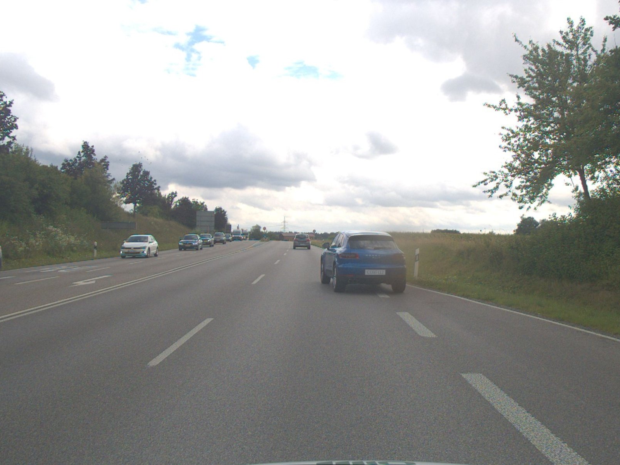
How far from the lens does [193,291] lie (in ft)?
54.9

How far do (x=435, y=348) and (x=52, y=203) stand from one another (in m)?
43.3

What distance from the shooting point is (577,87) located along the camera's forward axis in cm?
1847

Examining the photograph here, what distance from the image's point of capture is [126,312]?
40.5 feet

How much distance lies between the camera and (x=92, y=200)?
59604 mm

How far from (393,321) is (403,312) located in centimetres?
134

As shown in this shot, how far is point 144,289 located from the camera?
17304 millimetres

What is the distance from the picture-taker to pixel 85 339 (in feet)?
30.3

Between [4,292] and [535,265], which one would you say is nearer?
[4,292]

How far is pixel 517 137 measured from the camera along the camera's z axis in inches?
876

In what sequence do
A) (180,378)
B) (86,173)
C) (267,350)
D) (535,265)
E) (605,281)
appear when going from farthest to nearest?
(86,173), (535,265), (605,281), (267,350), (180,378)

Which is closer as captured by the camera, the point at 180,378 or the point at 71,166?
the point at 180,378

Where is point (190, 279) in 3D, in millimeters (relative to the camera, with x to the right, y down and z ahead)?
(-3914, 1482, 20776)

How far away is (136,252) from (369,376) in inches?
1406

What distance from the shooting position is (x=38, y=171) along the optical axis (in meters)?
45.0

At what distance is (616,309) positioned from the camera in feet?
47.4

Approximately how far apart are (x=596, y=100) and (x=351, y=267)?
8.96 metres

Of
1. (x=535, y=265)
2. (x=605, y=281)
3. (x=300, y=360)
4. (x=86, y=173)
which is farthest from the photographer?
(x=86, y=173)

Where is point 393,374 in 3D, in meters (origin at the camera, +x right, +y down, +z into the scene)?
(0.91, 1.48, 6.80)

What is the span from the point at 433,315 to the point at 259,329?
12.0 ft

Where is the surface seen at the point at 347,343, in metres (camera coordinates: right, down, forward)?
(0.53, 1.49, 8.78)

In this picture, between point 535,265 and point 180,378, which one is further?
point 535,265

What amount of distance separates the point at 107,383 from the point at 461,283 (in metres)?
14.8
